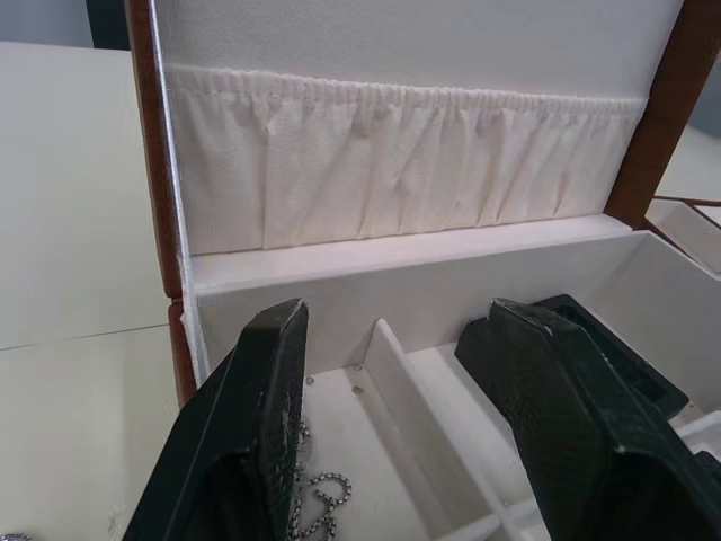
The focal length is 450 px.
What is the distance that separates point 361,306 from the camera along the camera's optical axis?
16.1cm

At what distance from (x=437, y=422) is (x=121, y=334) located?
0.456 ft

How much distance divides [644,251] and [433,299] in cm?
12.3

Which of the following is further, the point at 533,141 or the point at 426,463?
the point at 533,141

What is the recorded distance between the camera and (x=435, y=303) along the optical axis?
0.178 m

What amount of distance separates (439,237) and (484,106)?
0.054 metres

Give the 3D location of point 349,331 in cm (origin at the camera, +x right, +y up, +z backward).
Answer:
(-0.4, -2.3, -16.5)

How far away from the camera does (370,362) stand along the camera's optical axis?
0.176 meters

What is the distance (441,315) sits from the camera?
7.24 inches

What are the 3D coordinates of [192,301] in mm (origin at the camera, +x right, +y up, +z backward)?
(-46, -9, -120)

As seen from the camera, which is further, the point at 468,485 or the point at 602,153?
the point at 602,153

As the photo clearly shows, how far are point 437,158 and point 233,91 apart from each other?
80 mm

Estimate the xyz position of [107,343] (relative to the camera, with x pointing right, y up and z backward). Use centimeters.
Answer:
(-10.7, -3.1, -18.6)

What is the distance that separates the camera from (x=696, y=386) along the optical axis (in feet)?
0.658

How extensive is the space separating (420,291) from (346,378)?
0.045 meters

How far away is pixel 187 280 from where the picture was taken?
0.127 meters

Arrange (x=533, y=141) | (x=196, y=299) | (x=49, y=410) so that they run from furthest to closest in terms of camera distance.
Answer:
(x=533, y=141) → (x=49, y=410) → (x=196, y=299)

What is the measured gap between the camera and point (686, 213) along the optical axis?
0.337 meters

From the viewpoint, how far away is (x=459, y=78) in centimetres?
16.4

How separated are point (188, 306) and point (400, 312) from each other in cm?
8.2

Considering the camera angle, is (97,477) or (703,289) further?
(703,289)

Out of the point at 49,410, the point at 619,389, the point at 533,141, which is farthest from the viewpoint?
the point at 533,141

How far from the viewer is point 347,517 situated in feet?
0.451
